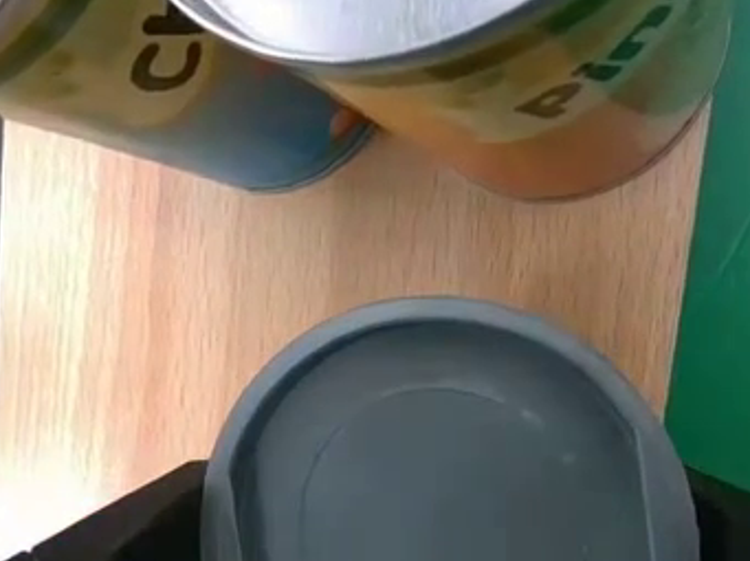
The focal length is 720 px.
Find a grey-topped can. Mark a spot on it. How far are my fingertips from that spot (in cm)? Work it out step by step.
Where the fingertips would meet: pixel (437, 492), depth: about 11.0 cm
Grey-topped can: pixel (449, 524), depth: about 9.6 cm
Forward = object depth - fingertip depth = 9.6 - 11.0 = -1.4 cm
Right of the fingertips: about 0.0 cm
Down from the fingertips: about 0.2 cm
Total distance = sqrt(forward^2 + right^2 + down^2) = sqrt((-1.4)^2 + 0.0^2 + 0.2^2) = 1.4 cm
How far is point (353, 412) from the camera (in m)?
0.097
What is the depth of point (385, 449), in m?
0.097
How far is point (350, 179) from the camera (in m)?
0.173
